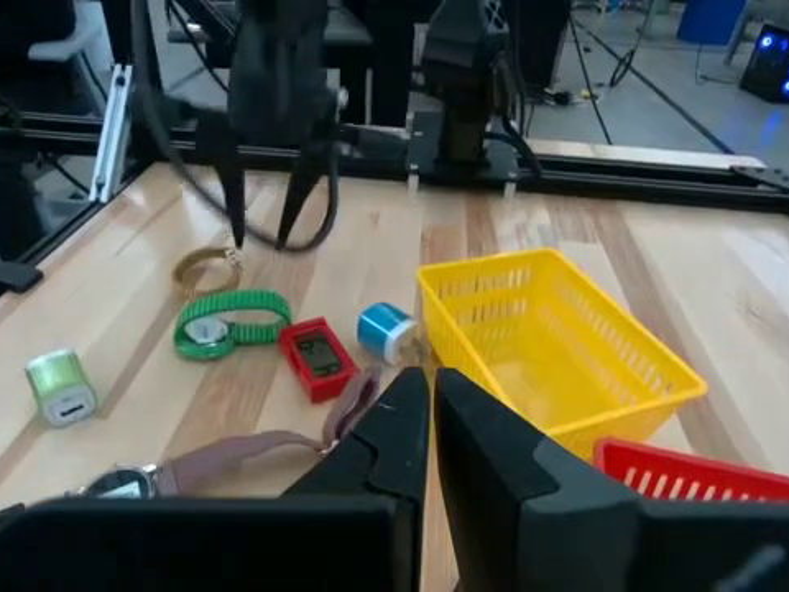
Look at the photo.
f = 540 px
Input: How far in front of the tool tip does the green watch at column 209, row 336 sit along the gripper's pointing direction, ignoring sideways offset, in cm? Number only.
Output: 23.9
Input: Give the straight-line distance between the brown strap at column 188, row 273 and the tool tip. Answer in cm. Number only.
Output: 38.0
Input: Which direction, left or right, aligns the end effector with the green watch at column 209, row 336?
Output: left
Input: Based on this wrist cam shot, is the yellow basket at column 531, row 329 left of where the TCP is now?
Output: No.
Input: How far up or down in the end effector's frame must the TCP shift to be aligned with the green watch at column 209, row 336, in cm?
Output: down: 9.8
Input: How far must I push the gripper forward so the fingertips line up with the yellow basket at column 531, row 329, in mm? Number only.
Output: 262
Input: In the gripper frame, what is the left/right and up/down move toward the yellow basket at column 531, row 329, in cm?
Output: right: 9.9; down: 10.3
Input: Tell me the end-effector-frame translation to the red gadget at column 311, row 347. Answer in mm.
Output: left: 58; down: 103; forward: 231
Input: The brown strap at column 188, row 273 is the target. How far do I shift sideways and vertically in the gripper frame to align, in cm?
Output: left: 17.3; down: 8.2
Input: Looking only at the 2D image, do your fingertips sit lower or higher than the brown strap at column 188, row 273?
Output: Lower.
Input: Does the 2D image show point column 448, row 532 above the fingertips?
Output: No.
